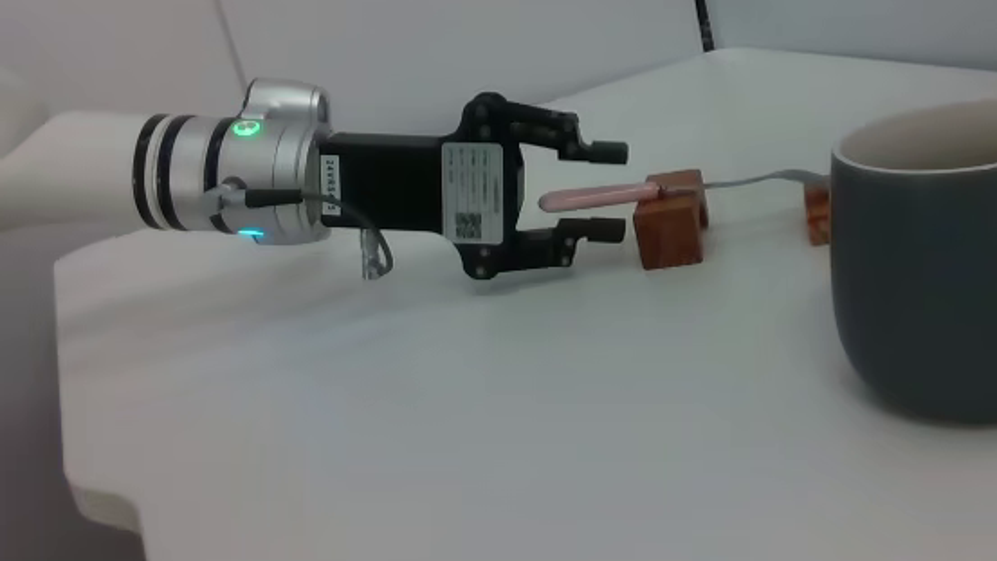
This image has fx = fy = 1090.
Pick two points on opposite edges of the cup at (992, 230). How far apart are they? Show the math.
True span ~ 11.1 cm
Edge pixels: (992, 100), (992, 421)
Span in pixels = 421 - 100 = 321 px
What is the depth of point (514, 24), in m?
0.932
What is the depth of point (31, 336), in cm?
81.0
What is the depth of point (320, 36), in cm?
87.1
